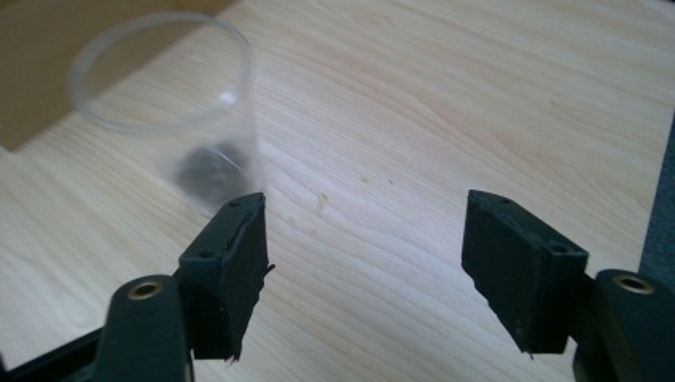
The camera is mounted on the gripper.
The distance from the camera to the spot at (451, 140) is 241 millimetres.
Looking through the camera, the spot at (429, 153) is about 234 millimetres away.
Going straight from the spot at (429, 153) to the spot at (451, 140) covers 21 millimetres.
The z-distance from the camera to the spot at (559, 338) is 72 millimetres.
